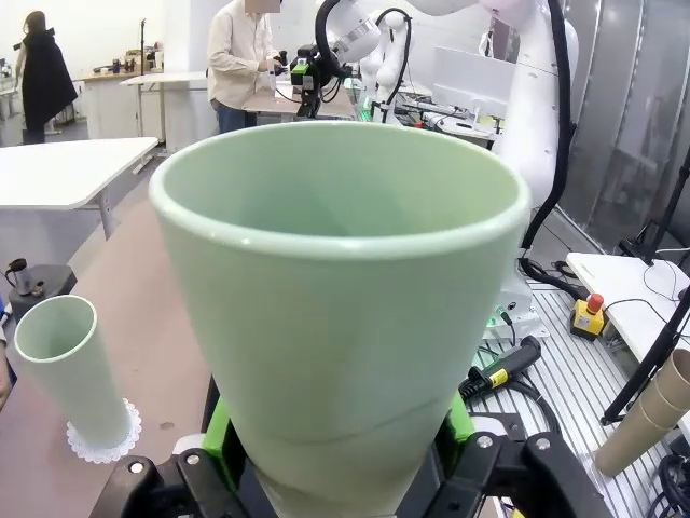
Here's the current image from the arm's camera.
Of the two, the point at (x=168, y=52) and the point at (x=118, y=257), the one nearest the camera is the point at (x=118, y=257).
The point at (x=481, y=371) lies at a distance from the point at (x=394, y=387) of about 61.1 cm.
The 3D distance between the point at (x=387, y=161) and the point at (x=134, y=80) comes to 361.0 cm.
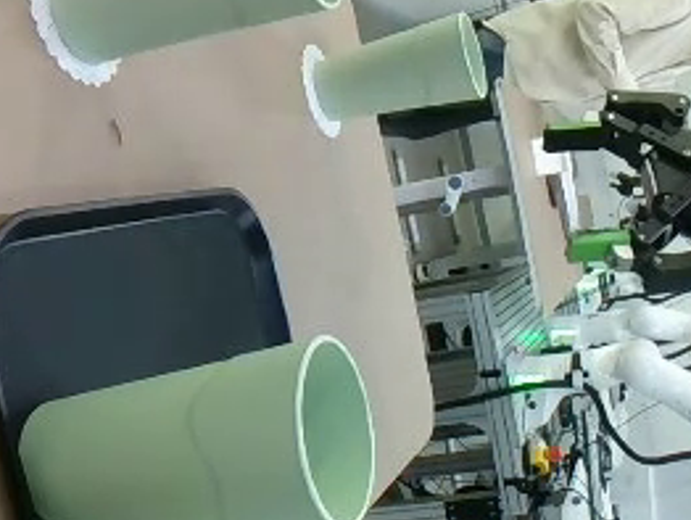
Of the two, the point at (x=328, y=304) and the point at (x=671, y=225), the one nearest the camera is the point at (x=671, y=225).
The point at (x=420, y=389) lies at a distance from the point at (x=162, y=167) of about 61.8 cm.
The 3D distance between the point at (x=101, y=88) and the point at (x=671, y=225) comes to 36.7 cm.
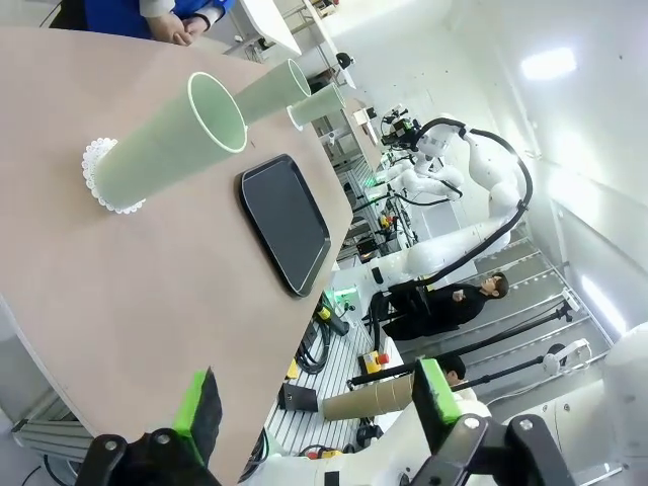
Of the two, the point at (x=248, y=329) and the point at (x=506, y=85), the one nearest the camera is the point at (x=248, y=329).
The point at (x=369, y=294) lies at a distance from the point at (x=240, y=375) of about 78.3 cm.
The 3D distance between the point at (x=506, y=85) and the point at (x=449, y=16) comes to 128.0 cm.
